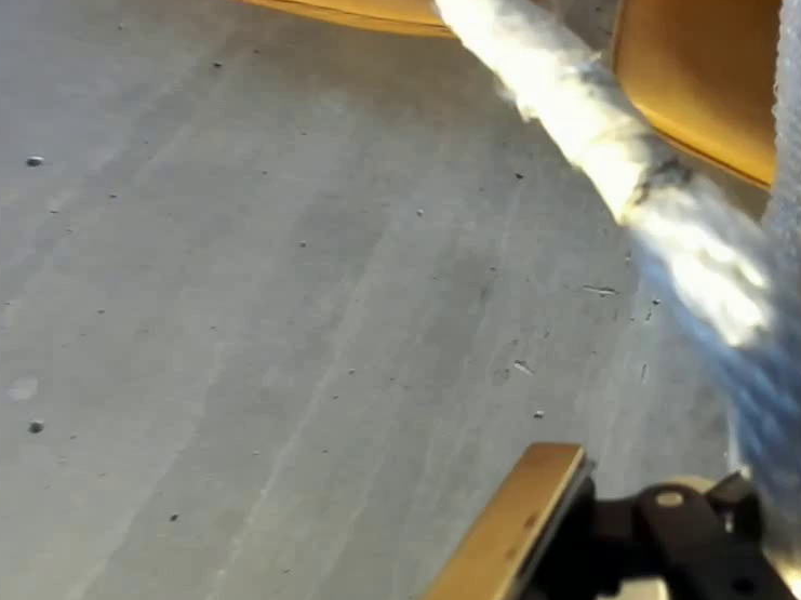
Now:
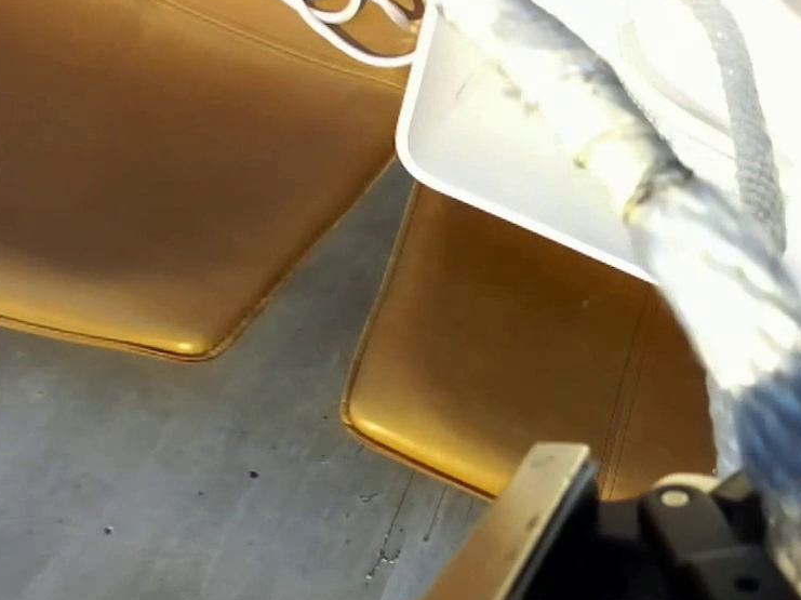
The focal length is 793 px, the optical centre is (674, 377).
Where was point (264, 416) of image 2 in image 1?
[517, 129]
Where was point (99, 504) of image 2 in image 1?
[409, 193]
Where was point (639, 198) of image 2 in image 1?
moved
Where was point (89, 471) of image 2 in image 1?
[394, 169]
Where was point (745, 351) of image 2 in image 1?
moved
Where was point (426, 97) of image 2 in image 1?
out of view
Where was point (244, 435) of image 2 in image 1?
[505, 144]
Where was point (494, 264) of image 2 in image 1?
out of view
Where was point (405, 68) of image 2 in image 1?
out of view
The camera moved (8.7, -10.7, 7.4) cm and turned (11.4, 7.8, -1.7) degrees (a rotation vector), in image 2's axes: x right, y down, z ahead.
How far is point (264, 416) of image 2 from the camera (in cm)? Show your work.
Same point in image 1: (517, 129)
Lens distortion: small
Without the rotation = (517, 129) rotated by (-11.4, -7.8, 1.7) degrees = (415, 283)
Shift in x = 415 − 264 = 151 px
Pixels from centre = 415 − 674 = -259 px
Depth = (focal length × move right − pixels from centre × move ahead) ÷ shift = (793 × 8.7 − (-259) × 7.4) ÷ 151 = (6899.1 − (-1916.6)) ÷ 151 = 8815.7 ÷ 151 = 58.4 cm
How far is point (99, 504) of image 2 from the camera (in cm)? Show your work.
Same point in image 1: (409, 193)
Lens distortion: small
Without the rotation = (409, 193) rotated by (-11.4, -7.8, 1.7) degrees = (295, 339)
Shift in x = 295 − 99 = 196 px
Pixels from centre = 295 − 674 = -379 px
Depth = (focal length × move right − pixels from centre × move ahead) ÷ shift = (793 × 8.7 − (-379) × 7.4) ÷ 196 = (6899.1 − (-2804.6)) ÷ 196 = 9703.7 ÷ 196 = 49.5 cm
